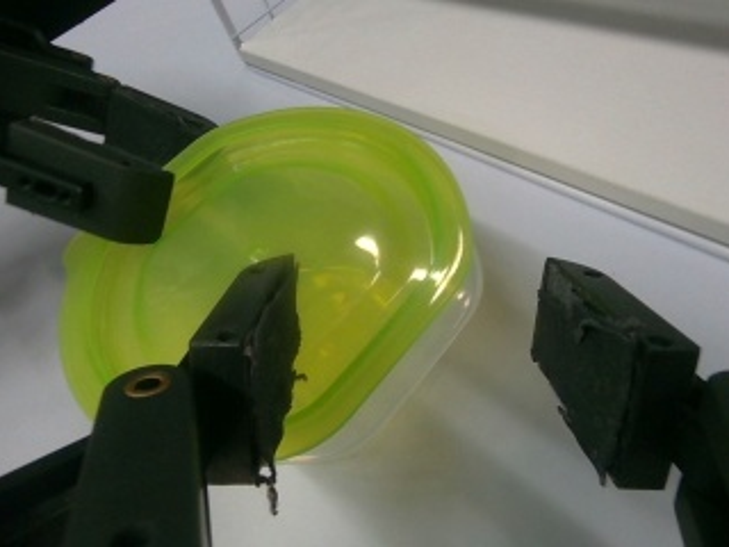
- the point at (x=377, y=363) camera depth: 3.8 in
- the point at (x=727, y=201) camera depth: 6.0 in
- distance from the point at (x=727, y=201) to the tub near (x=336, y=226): 4.8 in
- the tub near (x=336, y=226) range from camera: 5.1 in
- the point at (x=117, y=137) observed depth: 7.1 in
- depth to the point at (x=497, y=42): 8.9 in
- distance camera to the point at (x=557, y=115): 7.5 in
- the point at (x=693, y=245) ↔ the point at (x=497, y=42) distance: 5.0 in
